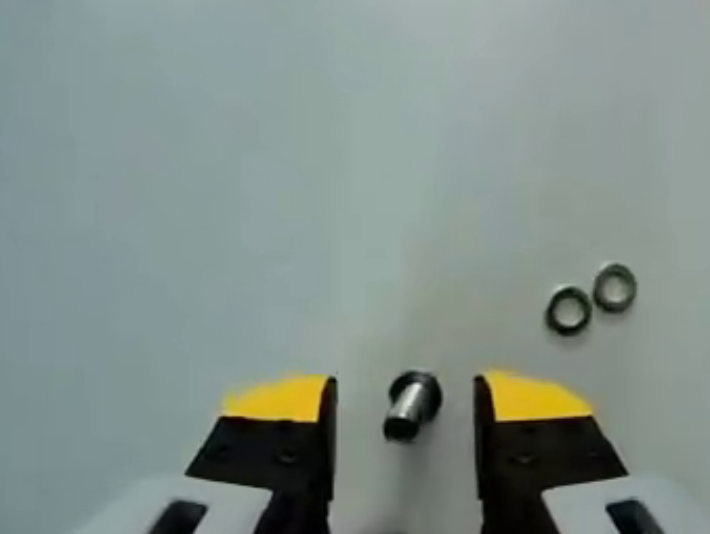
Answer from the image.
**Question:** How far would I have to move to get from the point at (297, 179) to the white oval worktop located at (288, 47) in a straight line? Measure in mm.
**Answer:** About 69 mm apart.

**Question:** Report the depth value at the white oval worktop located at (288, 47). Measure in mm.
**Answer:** Roughly 195 mm.

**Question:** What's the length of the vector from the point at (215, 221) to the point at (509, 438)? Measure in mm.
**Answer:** Around 153 mm, point to point.

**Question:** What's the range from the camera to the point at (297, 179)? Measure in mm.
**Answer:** Somewhere near 186 mm.

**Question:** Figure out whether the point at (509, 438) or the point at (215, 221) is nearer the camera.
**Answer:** The point at (509, 438), it seems.

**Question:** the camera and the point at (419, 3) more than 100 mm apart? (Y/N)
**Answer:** Y.

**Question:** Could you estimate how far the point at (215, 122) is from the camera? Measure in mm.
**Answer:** About 199 mm from the camera.

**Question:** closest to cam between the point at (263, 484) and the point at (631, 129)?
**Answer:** Pretty sure it's the point at (263, 484).

